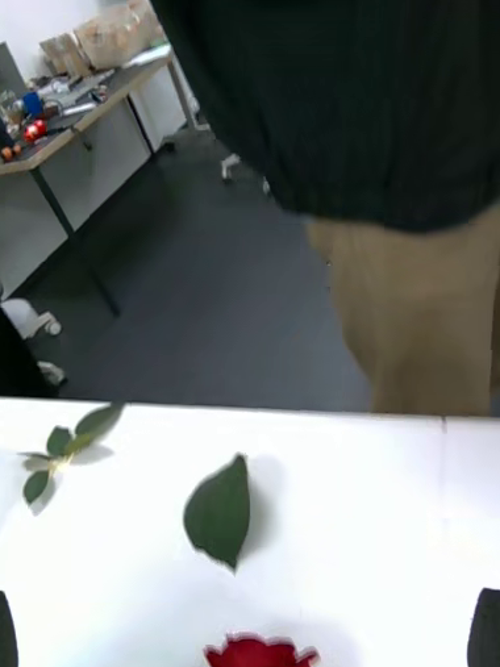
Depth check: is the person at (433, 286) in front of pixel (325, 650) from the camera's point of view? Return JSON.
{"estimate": false}
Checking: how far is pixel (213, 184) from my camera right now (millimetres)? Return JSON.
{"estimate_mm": 2950}
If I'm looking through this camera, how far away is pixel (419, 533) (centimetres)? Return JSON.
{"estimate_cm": 40.8}
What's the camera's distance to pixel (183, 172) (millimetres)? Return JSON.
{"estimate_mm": 3228}
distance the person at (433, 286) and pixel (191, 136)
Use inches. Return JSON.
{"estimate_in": 132.2}
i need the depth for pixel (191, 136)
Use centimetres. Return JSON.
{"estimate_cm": 356.7}
